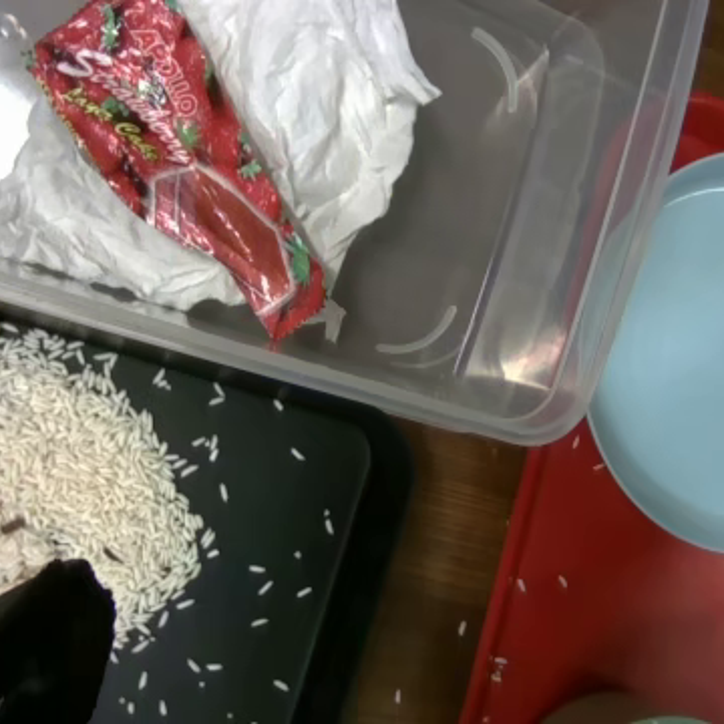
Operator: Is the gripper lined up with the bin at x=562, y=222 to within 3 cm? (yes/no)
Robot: No.
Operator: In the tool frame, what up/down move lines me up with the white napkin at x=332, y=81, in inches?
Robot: up: 2.4
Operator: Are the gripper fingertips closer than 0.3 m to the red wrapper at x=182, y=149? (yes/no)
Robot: Yes.
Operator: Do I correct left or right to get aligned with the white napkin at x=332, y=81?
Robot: left
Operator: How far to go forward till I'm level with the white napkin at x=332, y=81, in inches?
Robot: 7.1
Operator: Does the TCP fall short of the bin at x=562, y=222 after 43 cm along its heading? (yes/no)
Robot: No.
